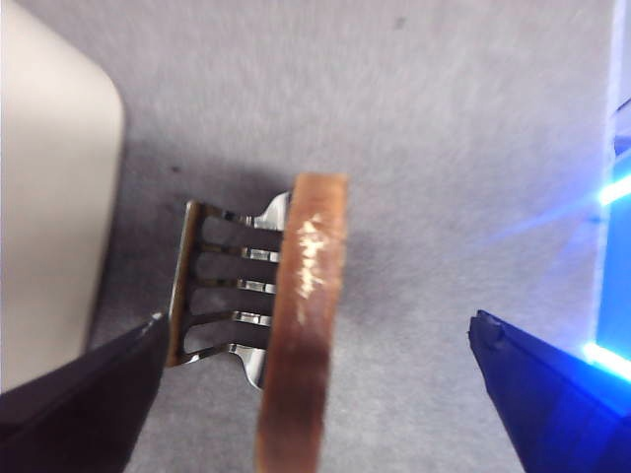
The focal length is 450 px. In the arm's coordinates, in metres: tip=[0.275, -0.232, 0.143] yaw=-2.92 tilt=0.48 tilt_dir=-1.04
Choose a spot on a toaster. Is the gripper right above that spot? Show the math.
Toaster: at (49, 197)
Going straight down, the gripper lands at: (322, 327)
Error right in the image ≈ -0.139 m
Error up in the image ≈ 0.054 m
Image right, in the arm's axes = (cos(yaw), sin(yaw)) = (cos(-2.92), sin(-2.92)) = (-0.976, -0.220)
Image up, in the arm's axes = (-sin(yaw), cos(yaw)) = (0.220, -0.976)
Move = error right * image right + error up * image up = -0.139 * (-0.976, -0.220) + 0.054 * (0.220, -0.976) = (0.148, -0.022) m
Target = tip + move = (0.275, -0.232) + (0.148, -0.022) = (0.423, -0.254) m
Length of the move = sqrt(0.148^2 + (-0.022)^2) = 0.150 m
Lined up (within 0.02 m)? 0.150 >= 0.02, so no
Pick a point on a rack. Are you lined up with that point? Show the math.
Rack: at (212, 286)
Going straight down, the gripper lands at: (322, 327)
Error right in the image ≈ -0.091 m
Error up in the image ≈ 0.011 m
Image right, in the arm's axes = (cos(yaw), sin(yaw)) = (cos(-2.92), sin(-2.92)) = (-0.976, -0.220)
Image up, in the arm's axes = (-sin(yaw), cos(yaw)) = (0.220, -0.976)
Move = error right * image right + error up * image up = -0.091 * (-0.976, -0.220) + 0.011 * (0.220, -0.976) = (0.091, 0.009) m
Target = tip + move = (0.275, -0.232) + (0.091, 0.009) = (0.366, -0.223) m
Length of the move = sqrt(0.091^2 + 0.009^2) = 0.091 m
Lined up (within 0.02 m)? 0.091 >= 0.02, so no
